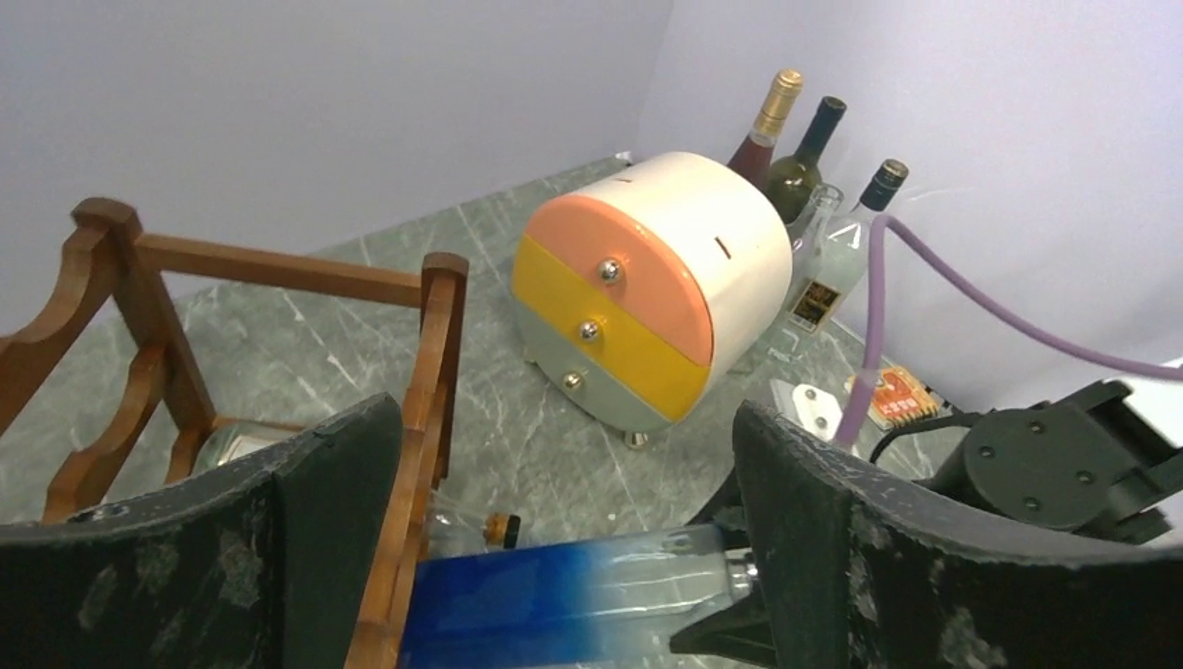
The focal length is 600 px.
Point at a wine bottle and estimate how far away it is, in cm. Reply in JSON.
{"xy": [840, 271], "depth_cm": 67.7}
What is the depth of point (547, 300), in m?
0.596
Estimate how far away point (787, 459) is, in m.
0.109
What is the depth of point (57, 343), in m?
0.326
